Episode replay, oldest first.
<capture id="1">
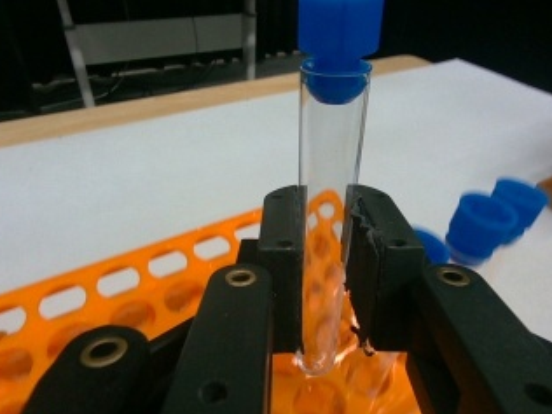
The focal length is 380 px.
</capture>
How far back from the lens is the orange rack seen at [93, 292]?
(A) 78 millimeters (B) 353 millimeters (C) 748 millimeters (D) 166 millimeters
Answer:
(D) 166 millimeters
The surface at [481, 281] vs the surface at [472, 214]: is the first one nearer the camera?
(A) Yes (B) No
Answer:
(A) Yes
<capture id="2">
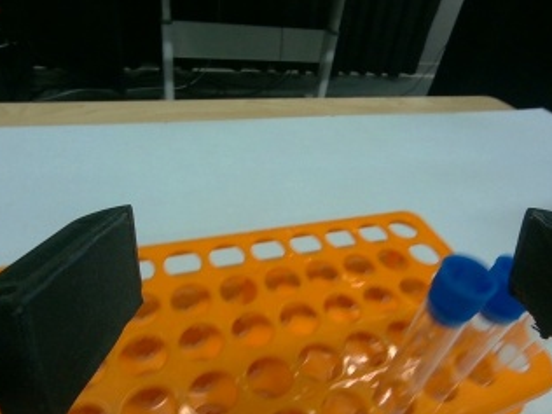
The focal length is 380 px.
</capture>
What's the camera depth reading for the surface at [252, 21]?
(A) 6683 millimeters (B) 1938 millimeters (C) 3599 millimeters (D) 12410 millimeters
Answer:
(B) 1938 millimeters
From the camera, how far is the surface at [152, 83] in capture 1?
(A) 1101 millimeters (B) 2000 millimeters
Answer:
(B) 2000 millimeters
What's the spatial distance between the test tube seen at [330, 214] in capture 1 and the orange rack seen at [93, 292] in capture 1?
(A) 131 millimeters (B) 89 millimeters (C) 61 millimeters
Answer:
(A) 131 millimeters
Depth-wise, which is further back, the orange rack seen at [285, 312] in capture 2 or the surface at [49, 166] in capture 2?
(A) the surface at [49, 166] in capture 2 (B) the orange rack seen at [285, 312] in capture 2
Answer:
(A) the surface at [49, 166] in capture 2
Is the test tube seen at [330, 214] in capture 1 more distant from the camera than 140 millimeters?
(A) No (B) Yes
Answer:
(A) No
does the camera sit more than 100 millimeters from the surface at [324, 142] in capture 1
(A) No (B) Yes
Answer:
(A) No
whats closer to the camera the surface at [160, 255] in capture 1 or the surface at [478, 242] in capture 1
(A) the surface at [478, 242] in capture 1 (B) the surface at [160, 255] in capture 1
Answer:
(A) the surface at [478, 242] in capture 1
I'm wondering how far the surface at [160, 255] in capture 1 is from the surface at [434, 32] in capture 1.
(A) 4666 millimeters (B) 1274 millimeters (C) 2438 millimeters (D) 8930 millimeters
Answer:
(B) 1274 millimeters
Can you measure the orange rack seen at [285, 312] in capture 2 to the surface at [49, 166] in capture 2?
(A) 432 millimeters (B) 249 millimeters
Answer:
(B) 249 millimeters
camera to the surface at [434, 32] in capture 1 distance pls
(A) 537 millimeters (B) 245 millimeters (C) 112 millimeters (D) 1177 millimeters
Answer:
(D) 1177 millimeters
